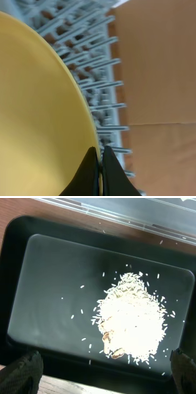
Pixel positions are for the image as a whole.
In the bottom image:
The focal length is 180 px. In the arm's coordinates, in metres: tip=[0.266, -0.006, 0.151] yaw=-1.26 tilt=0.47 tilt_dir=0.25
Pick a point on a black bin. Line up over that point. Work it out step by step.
Black bin: at (11, 301)
Going straight down, the gripper lands at: (100, 321)
Offset right in the image ≈ -0.127 m
Offset up in the image ≈ 0.027 m
Image right, in the arm's axes = (cos(yaw), sin(yaw)) = (cos(-1.26), sin(-1.26)) = (0.306, -0.952)
Image up, in the arm's axes = (-sin(yaw), cos(yaw)) = (0.952, 0.306)
Move = offset right * image right + offset up * image up = -0.127 * (0.306, -0.952) + 0.027 * (0.952, 0.306) = (-0.013, 0.129) m
New position = tip + move = (0.266, -0.006) + (-0.013, 0.129) = (0.253, 0.123) m
Distance to move = sqrt((-0.013)^2 + 0.129^2) = 0.130 m
Lined up to begin with (within 0.02 m)? 0.130 >= 0.02, so no
